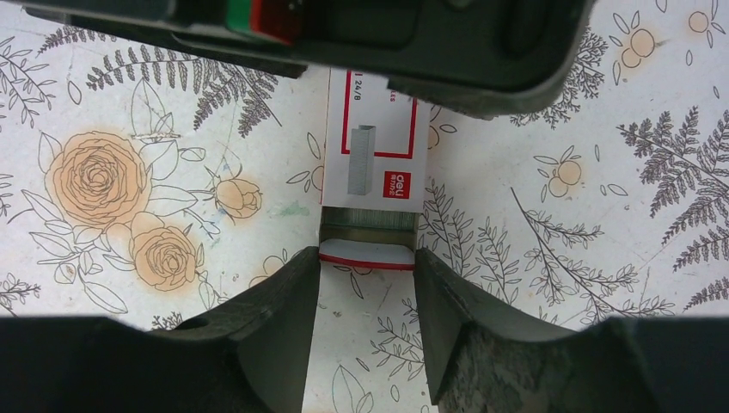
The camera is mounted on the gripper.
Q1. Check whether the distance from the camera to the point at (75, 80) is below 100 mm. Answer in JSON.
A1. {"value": false}

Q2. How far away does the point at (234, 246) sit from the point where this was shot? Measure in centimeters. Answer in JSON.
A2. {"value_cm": 15.3}

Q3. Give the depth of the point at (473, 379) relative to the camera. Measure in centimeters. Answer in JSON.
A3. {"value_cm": 6.5}

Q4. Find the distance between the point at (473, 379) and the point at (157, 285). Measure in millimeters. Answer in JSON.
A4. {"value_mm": 138}

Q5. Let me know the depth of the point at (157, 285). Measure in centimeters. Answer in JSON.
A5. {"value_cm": 15.3}

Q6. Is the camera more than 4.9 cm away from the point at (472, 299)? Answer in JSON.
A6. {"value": true}

